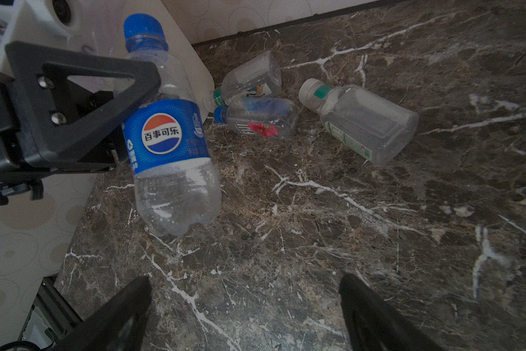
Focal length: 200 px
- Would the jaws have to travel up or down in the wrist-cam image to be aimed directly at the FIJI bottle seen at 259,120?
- up
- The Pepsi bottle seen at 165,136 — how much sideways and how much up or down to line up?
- left: 5.3 cm; up: 4.7 cm
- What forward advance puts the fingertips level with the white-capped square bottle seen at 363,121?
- approximately 17.8 cm
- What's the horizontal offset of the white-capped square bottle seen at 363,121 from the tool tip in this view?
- right: 14.7 cm
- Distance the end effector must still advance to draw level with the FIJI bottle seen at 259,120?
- approximately 25.8 cm
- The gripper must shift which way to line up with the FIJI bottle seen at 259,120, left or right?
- right
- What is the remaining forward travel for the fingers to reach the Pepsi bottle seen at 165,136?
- approximately 7.0 cm
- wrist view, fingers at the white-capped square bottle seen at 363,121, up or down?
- up
